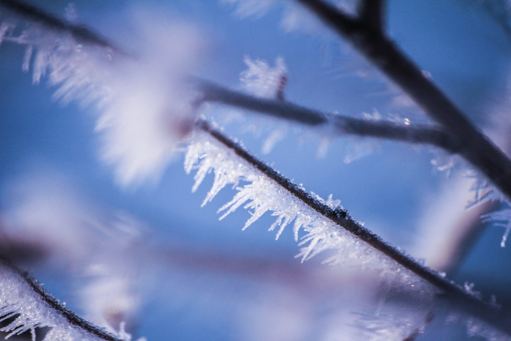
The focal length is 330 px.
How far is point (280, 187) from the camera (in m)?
0.064
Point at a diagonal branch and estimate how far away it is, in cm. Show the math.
Position in the image: (329, 118)
Opposite edges: (196, 86), (458, 145)
Apparent span = sqrt((458 - 196)^2 + (145 - 86)^2) = 269 px
True span ≈ 6.0 cm
Depth = focal length * true span / apparent span = 330 * 6.0 / 269 = 7.4 cm
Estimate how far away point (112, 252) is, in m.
0.104
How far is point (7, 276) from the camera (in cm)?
7.5
